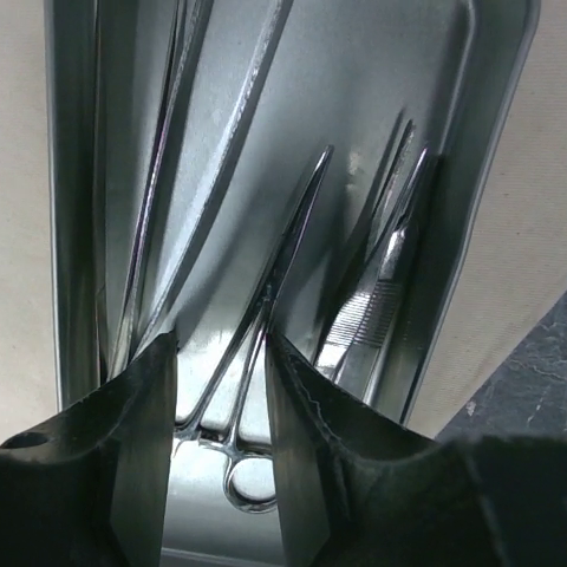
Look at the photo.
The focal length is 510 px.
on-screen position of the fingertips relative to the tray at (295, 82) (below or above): below
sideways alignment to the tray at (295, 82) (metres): right: 0.02
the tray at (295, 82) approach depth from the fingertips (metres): 0.03
